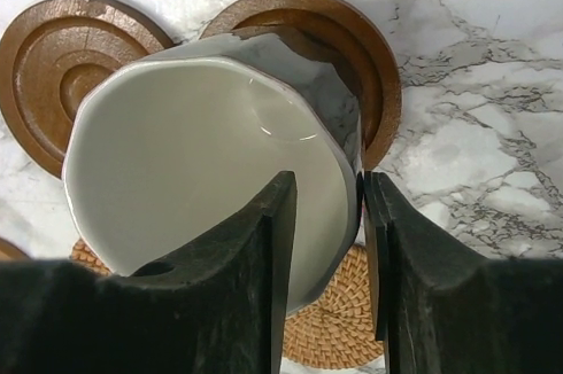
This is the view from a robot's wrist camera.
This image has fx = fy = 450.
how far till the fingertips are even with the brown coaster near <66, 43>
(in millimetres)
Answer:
101 millimetres from the fingertips.
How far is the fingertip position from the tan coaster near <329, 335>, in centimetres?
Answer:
approx 17.8 centimetres
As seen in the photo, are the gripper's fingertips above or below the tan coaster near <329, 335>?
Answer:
The gripper's fingertips appear above the tan coaster near <329, 335> in the photo.
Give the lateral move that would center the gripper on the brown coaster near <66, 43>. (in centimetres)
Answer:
For the brown coaster near <66, 43>: 13.9 centimetres left.
